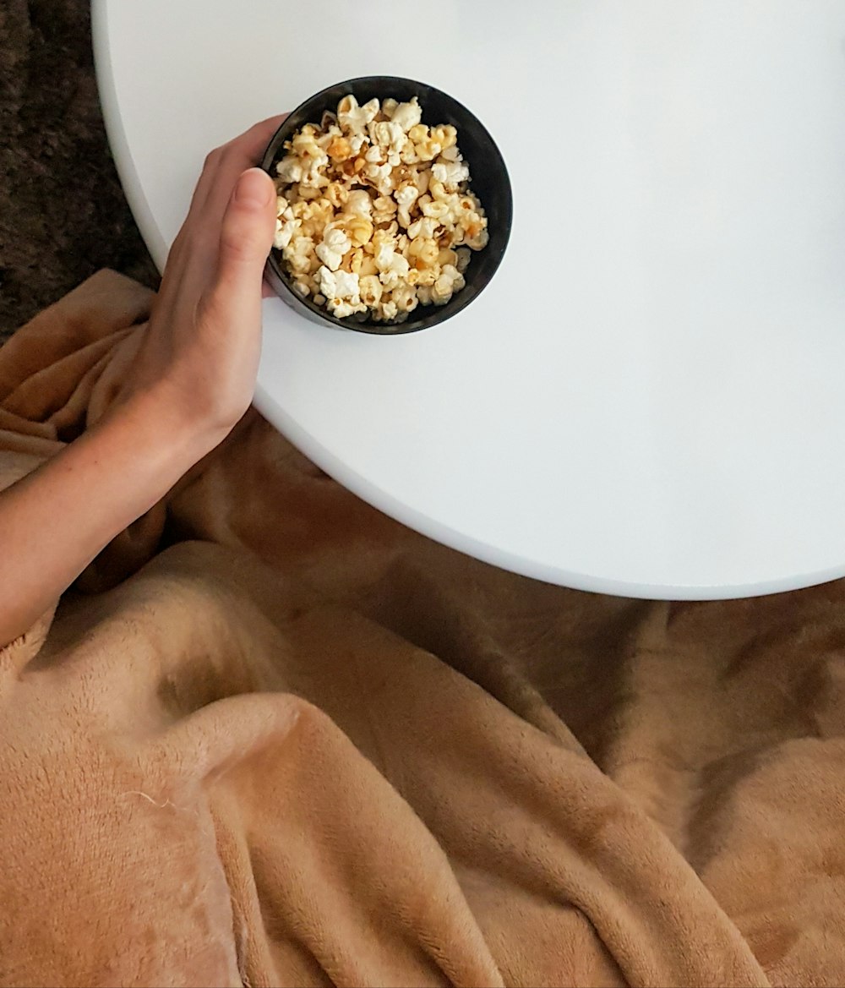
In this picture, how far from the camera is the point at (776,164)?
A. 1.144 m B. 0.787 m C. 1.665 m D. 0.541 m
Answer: B
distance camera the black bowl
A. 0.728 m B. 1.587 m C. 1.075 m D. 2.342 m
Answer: A
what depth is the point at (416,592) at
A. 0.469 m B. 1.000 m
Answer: B
